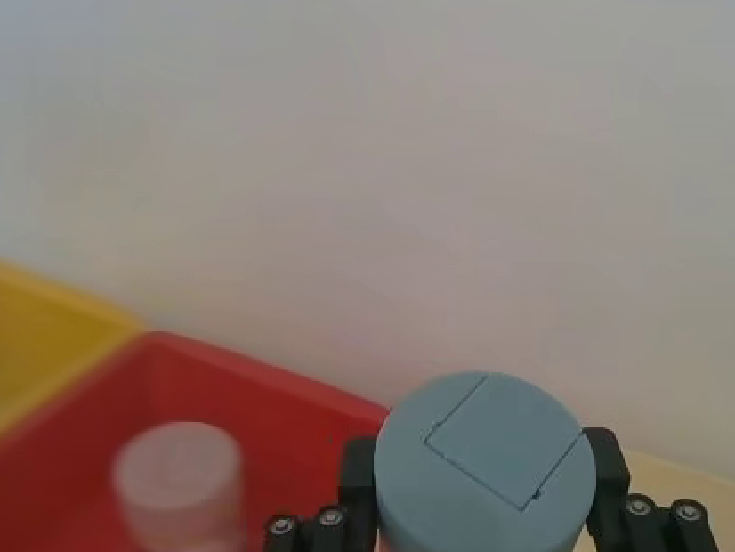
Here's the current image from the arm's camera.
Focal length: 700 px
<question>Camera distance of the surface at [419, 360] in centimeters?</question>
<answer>43.6</answer>
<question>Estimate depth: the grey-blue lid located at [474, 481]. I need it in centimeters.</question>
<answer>14.8</answer>
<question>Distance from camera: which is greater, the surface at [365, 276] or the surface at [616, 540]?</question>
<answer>surface at [365, 276]</answer>
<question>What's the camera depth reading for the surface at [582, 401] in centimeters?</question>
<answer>39.3</answer>
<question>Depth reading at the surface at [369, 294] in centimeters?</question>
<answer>43.7</answer>
